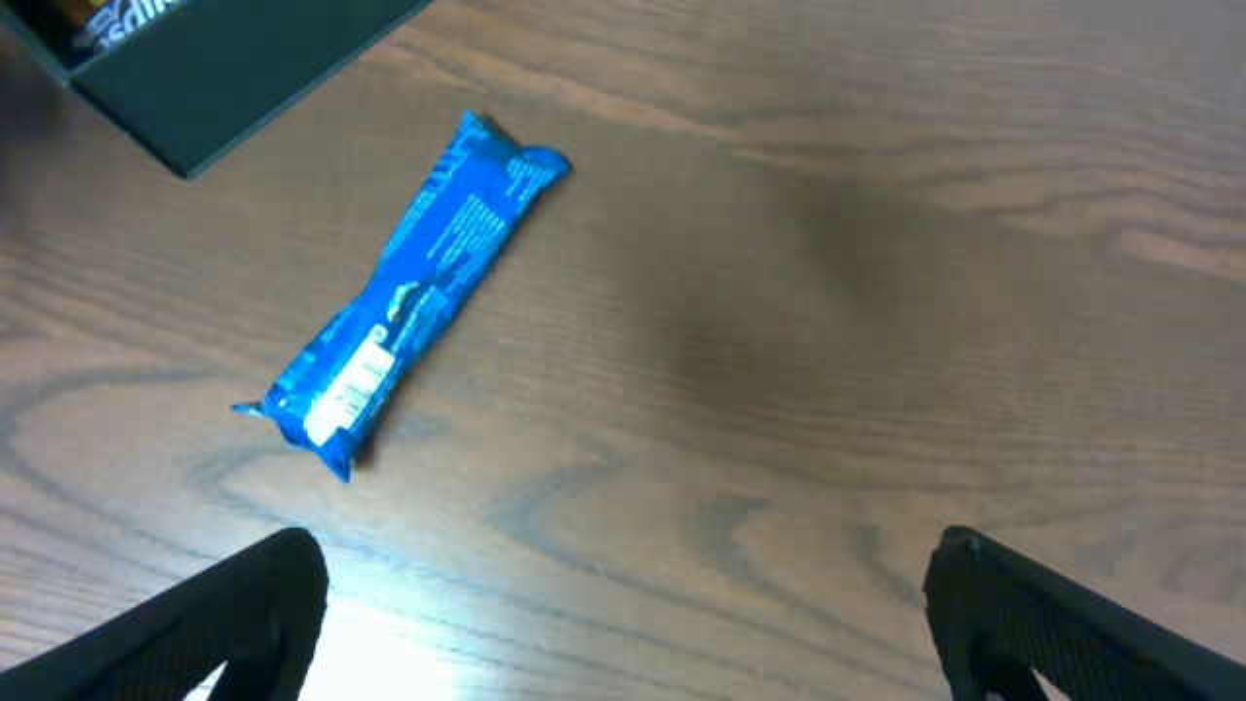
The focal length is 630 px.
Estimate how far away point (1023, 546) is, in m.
0.314
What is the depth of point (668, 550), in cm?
29.9
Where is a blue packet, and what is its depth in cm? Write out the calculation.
Pixel: (322, 402)
Endpoints: (292, 443), (508, 138)
Size in pixels = √((508 - 292)² + (443 - 138)²) = 374 px
Real size ≈ 16.7 cm
Distance = focal length × real size / size in pixels = 630 × 16.7 / 374 = 28.1 cm
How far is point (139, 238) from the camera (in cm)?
31.0
